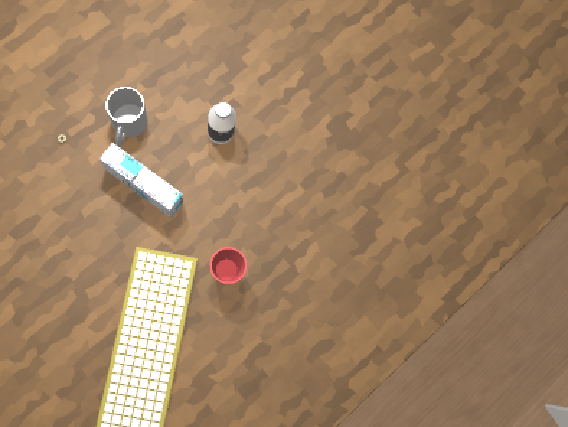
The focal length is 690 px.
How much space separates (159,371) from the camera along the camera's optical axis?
1376mm

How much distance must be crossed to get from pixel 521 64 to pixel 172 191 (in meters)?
0.857

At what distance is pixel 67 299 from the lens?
139.2 centimetres

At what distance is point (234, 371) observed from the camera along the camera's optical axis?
140.8 centimetres

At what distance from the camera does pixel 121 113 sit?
1.471 m

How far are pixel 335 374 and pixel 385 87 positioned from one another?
25.09 inches

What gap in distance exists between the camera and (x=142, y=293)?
4.581 feet

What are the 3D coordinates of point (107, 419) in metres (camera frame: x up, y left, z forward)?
(-0.402, 0.345, 1.345)

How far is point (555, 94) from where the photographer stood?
5.277 feet

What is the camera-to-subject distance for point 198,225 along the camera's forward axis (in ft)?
4.765

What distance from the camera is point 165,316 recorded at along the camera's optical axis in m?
1.394

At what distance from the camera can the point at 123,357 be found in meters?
1.370

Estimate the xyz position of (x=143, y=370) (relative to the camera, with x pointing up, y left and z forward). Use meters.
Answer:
(-0.311, 0.280, 1.370)

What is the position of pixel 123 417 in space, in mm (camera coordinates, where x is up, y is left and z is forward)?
(-400, 315, 1349)
